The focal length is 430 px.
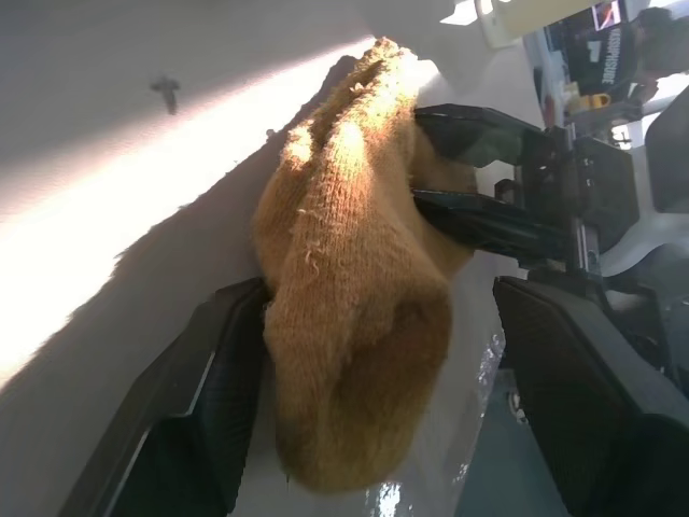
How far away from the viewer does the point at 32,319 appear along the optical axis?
0.235 feet

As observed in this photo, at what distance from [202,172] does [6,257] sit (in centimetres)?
4.4

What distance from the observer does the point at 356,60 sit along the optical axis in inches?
6.88

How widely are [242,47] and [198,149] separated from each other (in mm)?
37

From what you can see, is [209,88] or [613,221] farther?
[613,221]

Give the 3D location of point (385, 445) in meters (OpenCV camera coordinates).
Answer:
(0.008, 0.037, 0.088)

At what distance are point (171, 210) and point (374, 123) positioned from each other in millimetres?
58

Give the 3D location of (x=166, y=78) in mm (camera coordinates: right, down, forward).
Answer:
(-43, -44, 98)

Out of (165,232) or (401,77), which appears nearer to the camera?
(165,232)

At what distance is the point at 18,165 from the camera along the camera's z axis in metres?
0.073

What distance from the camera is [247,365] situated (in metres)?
0.078

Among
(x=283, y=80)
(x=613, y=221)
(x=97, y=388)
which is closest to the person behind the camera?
(x=97, y=388)

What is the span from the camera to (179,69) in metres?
0.101

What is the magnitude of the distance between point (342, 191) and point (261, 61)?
0.059 m

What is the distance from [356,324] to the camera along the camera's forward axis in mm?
87

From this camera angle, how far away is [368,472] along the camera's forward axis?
86 mm

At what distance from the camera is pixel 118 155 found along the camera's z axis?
0.088 meters

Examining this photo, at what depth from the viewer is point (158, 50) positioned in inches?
3.82

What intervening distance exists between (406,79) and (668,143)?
0.357 feet

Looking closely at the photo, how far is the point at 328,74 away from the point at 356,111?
5.2cm

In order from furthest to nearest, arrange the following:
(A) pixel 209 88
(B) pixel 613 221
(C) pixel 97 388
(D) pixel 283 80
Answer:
(B) pixel 613 221
(D) pixel 283 80
(A) pixel 209 88
(C) pixel 97 388

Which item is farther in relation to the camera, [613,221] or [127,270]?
[613,221]

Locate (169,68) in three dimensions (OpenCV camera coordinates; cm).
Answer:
(-4.2, -4.7, 9.9)
